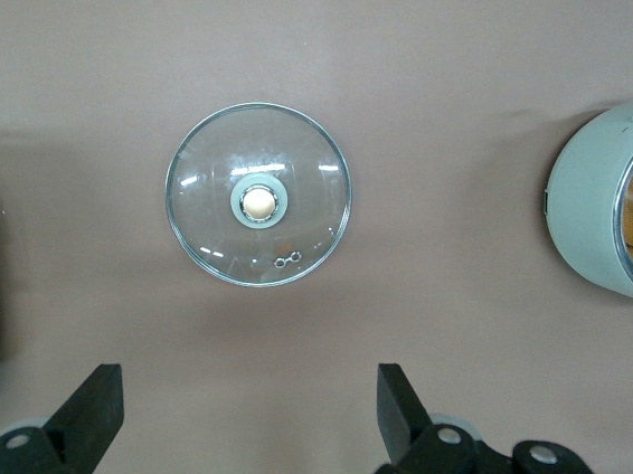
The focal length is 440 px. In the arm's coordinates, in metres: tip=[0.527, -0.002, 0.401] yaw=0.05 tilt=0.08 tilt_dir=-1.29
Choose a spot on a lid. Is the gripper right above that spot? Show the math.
Lid: at (258, 193)
Spot straight below the gripper: (264, 214)
Offset right in the image: about -0.006 m
Offset up in the image: about 0.024 m
Image right, in the arm's axes = (cos(yaw), sin(yaw)) = (cos(0.05), sin(0.05)) = (0.999, 0.050)
Image up, in the arm's axes = (-sin(yaw), cos(yaw)) = (-0.050, 0.999)
Move = offset right * image right + offset up * image up = -0.006 * (0.999, 0.050) + 0.024 * (-0.050, 0.999) = (-0.007, 0.024) m
Goal = tip + move = (0.527, -0.002) + (-0.007, 0.024) = (0.520, 0.022) m
Distance to move = sqrt((-0.007)^2 + 0.024^2) = 0.025 m
Lined up (within 0.02 m)? 0.025 >= 0.02, so no
